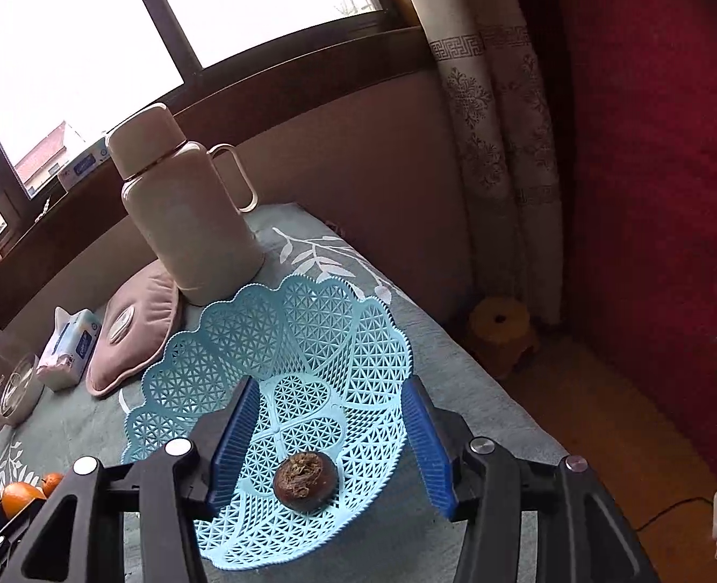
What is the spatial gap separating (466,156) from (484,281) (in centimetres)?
40.1

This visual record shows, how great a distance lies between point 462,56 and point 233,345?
69.5cm

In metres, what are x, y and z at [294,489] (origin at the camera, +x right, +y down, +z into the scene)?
(-0.034, 0.110, 0.157)

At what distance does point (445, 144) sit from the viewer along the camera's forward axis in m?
0.773

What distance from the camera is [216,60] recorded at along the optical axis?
0.541 metres

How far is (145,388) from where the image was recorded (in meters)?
0.217

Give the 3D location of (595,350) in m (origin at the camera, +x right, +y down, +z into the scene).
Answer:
(0.776, 0.181, 0.861)

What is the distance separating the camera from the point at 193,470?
2.57 inches

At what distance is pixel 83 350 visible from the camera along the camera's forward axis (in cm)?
36.8

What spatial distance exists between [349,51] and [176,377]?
668 mm

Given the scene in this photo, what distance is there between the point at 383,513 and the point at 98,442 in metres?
0.312

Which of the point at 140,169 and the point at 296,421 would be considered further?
the point at 140,169

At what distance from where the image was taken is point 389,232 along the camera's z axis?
814 mm

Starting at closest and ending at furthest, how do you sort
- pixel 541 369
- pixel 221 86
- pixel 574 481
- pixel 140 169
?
pixel 574 481 → pixel 140 169 → pixel 221 86 → pixel 541 369

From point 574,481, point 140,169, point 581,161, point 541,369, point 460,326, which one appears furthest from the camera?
point 460,326

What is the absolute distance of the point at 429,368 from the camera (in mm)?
227

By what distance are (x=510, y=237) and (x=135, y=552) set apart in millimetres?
943

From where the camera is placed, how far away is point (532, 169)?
678mm

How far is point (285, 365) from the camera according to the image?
261 mm

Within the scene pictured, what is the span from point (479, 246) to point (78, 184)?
98.9cm

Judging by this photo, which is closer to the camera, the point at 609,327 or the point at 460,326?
the point at 609,327

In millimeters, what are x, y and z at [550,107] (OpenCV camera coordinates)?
(472, -439, 607)

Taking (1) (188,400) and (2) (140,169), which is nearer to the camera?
(1) (188,400)
